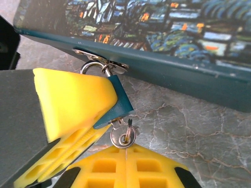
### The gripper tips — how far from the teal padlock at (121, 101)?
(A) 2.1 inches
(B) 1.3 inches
(B) 1.3 inches

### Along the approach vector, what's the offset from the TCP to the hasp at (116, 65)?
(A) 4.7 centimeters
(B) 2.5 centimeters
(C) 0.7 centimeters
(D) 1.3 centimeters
(B) 2.5 centimeters

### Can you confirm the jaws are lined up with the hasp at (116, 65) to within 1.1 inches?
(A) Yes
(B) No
(B) No

